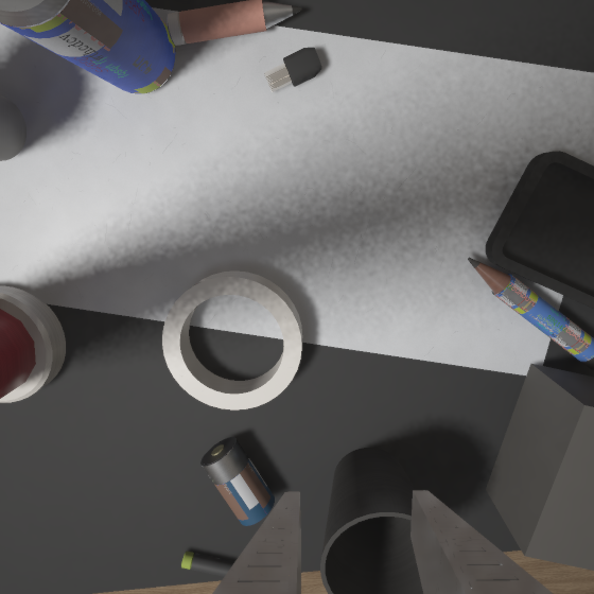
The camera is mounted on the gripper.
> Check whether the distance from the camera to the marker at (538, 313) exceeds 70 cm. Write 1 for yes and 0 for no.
0
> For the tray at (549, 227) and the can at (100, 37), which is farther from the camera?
the tray
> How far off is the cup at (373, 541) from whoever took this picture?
roughly 34.5 cm
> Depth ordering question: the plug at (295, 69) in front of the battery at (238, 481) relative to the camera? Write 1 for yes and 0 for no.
1
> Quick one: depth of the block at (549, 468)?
roughly 29.3 cm
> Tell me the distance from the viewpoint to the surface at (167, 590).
roughly 127.4 cm
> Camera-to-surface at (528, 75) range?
roughly 29.6 cm
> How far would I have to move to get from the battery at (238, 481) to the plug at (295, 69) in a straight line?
roughly 29.7 cm
